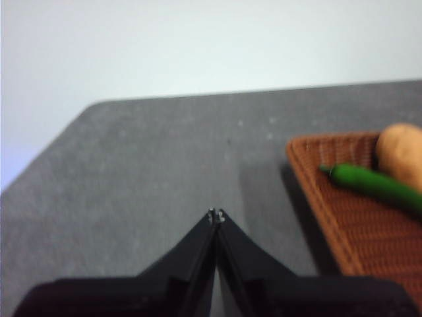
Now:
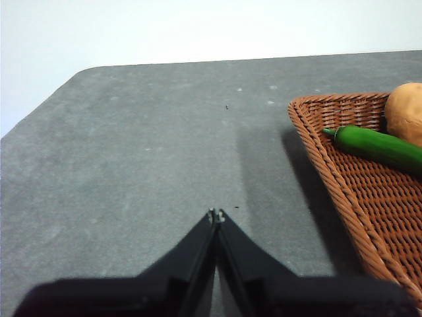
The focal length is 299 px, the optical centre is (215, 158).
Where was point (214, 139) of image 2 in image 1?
[217, 174]
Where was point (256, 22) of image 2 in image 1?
[255, 58]
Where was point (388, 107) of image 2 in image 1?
[379, 148]
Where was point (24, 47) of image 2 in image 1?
[37, 84]
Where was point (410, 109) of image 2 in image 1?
[398, 152]
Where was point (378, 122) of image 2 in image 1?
[370, 160]
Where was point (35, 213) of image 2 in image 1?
[52, 251]
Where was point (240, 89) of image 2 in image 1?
[241, 123]
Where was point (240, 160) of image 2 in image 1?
[242, 195]
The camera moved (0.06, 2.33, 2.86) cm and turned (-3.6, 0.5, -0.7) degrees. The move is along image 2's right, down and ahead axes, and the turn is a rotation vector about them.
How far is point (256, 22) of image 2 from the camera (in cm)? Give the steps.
In image 1: (255, 58)
Lens distortion: small
With the camera's turn undone = (255, 58) rotated by (3.6, -0.5, 0.7) degrees = (255, 37)
Disparity in y = 37 − 22 = 15 px
Pixels from centre = 37 − 158 = -121 px
Depth = (focal length × move down − pixels from centre × move ahead) ÷ disparity = (299 × 2.33 − (-121) × 2.86) ÷ 15 = (696.67 − (-346.06)) ÷ 15 = 1042.73 ÷ 15 = 69.5 cm
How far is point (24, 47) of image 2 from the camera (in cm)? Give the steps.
In image 1: (37, 84)
Lens distortion: small
With the camera's turn undone = (37, 84) rotated by (3.6, -0.5, 0.7) degrees = (31, 61)
Disparity in y = 61 − 47 = 14 px
Pixels from centre = 61 − 158 = -97 px
Depth = (focal length × move down − pixels from centre × move ahead) ÷ disparity = (299 × 2.33 − (-97) × 2.86) ÷ 14 = (696.67 − (-277.42)) ÷ 14 = 974.09 ÷ 14 = 69.6 cm
